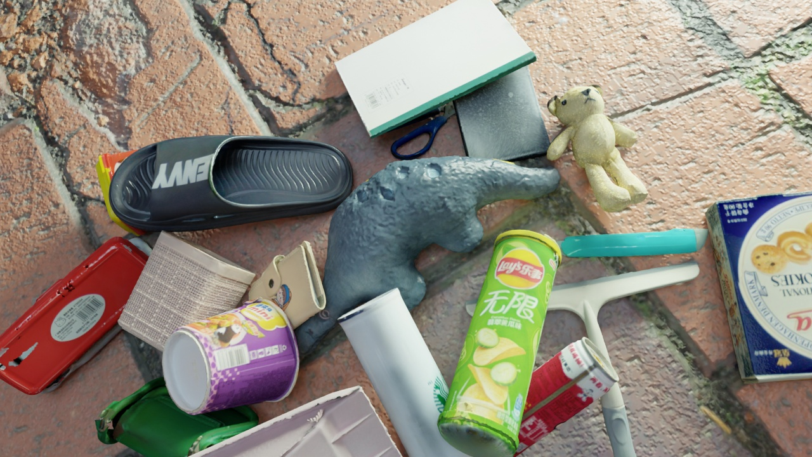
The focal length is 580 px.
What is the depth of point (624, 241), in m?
0.620
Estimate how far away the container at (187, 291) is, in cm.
64.3
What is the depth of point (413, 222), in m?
0.588
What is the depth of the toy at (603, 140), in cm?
63.1
